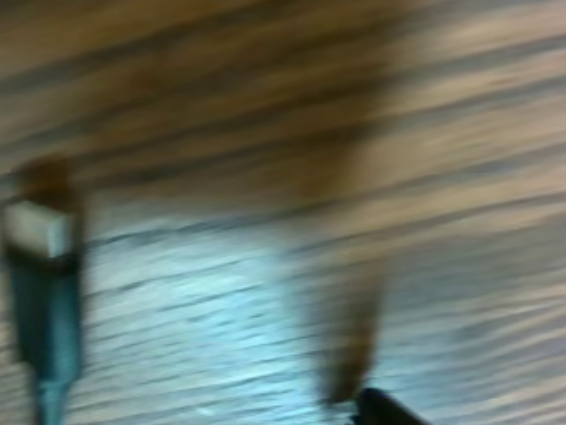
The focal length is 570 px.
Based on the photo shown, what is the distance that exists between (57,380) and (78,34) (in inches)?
2.10

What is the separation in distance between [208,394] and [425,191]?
49mm

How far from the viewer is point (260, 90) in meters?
0.069

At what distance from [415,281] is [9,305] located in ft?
0.201

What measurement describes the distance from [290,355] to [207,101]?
0.047 metres

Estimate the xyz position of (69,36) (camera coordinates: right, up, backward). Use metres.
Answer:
(-0.024, 0.020, -0.061)

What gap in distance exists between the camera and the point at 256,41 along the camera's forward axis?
66mm

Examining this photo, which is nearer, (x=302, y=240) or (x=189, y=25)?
(x=189, y=25)

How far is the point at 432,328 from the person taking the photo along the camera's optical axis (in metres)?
0.098

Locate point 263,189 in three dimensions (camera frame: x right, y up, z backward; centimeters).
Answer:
(-0.3, 0.3, -7.8)

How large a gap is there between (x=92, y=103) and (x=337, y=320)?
0.051 m

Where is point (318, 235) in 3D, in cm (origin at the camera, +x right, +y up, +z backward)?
(0.5, -0.3, -8.4)

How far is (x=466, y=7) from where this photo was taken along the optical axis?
6.9cm

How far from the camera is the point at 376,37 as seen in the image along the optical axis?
2.71 inches

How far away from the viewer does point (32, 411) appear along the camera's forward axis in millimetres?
94

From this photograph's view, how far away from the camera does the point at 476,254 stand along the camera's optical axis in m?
0.091

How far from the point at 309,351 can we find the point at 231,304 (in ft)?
0.057

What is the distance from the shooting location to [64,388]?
8.9 centimetres

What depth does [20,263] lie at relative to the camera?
0.243 feet

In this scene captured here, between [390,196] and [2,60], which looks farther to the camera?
[390,196]

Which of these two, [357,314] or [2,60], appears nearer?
[2,60]
